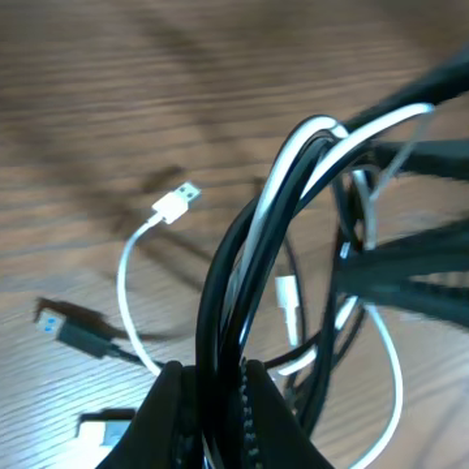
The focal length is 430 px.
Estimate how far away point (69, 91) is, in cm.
23.6
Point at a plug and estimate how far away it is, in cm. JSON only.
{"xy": [170, 207], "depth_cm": 25.7}
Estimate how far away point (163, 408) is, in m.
0.070
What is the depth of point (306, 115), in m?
0.301
